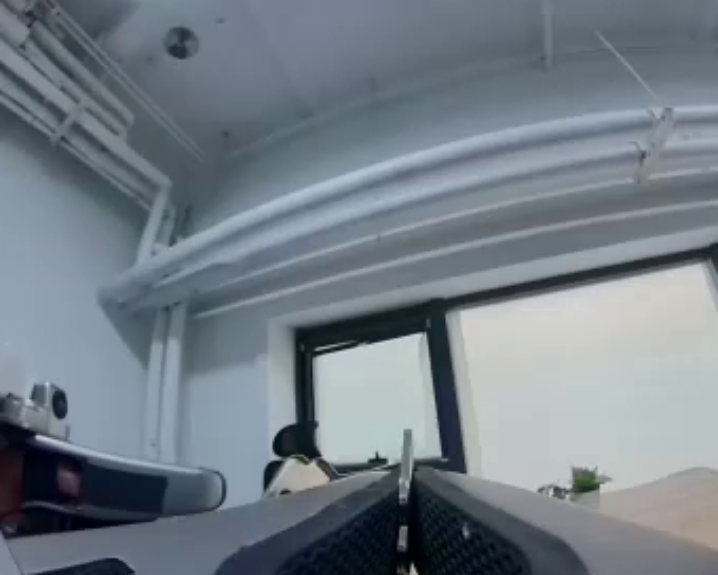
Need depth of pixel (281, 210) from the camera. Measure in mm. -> 1337 mm.
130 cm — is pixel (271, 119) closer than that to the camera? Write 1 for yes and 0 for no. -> 0
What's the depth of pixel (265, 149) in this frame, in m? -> 2.346 m.
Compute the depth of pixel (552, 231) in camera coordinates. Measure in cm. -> 135.1 cm.
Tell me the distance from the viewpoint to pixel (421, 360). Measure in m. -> 1.697 m.
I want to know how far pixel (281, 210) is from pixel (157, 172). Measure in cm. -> 132.6 cm.
